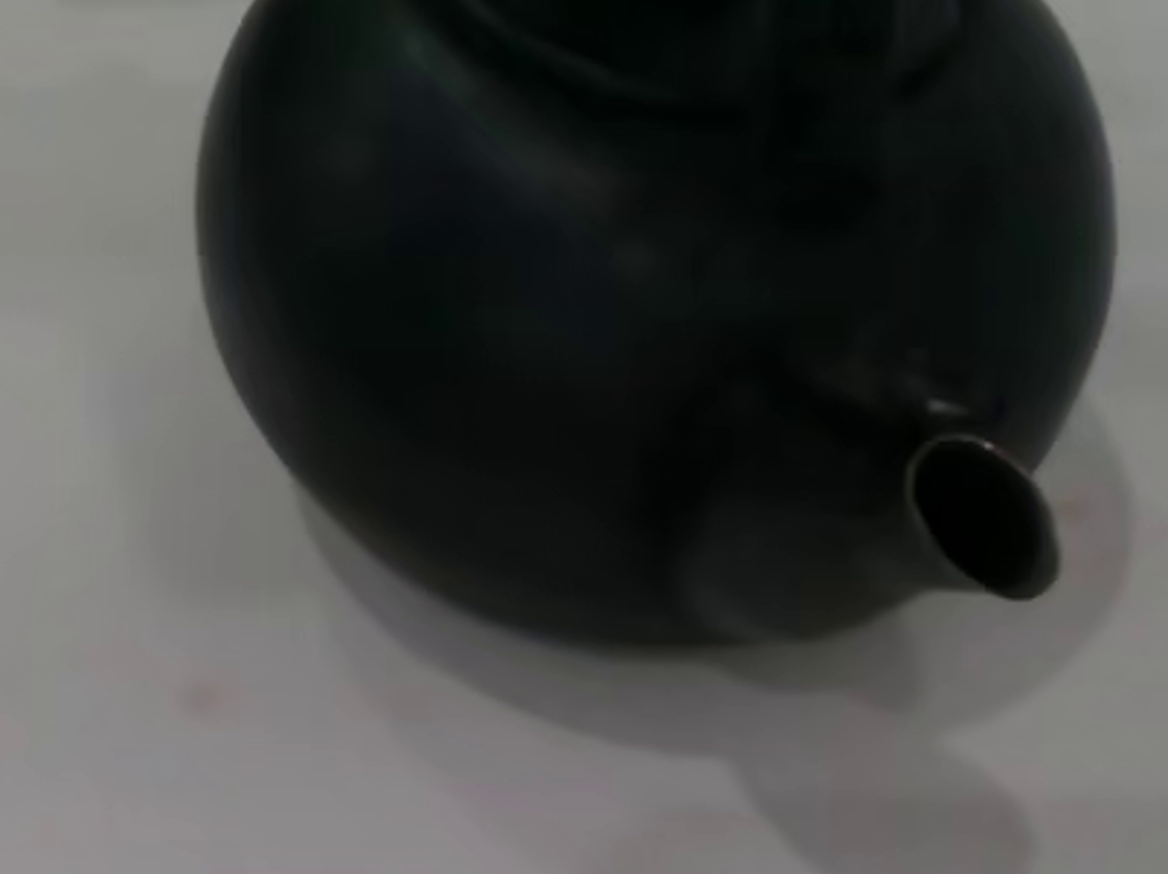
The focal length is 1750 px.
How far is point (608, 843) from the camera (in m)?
0.247
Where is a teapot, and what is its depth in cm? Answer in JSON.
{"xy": [658, 265], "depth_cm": 21.0}
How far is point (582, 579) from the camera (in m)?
0.230
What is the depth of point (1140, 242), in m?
0.356
